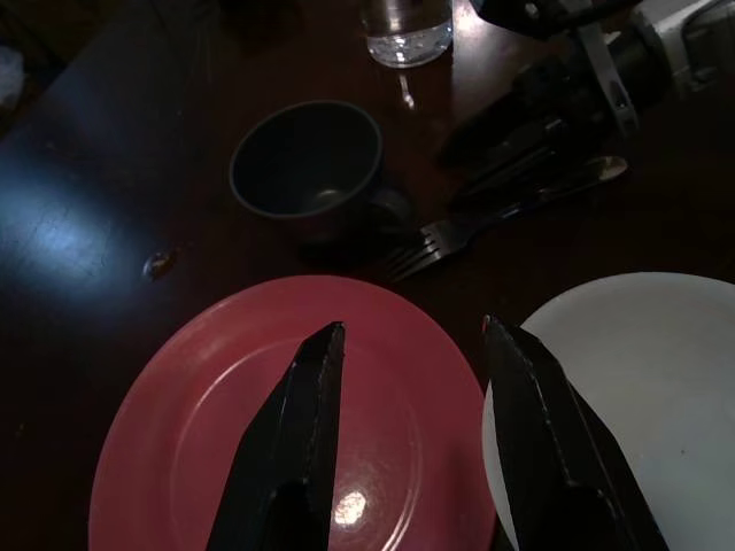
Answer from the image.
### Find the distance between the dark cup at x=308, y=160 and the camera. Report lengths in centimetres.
33.0 centimetres.

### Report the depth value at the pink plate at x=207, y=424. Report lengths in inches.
10.8 inches.

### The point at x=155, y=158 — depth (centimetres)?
41.0 centimetres.

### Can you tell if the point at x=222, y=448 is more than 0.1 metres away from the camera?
Yes.

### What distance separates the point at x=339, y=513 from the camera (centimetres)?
23.6 centimetres.

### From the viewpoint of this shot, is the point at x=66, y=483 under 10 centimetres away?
No.

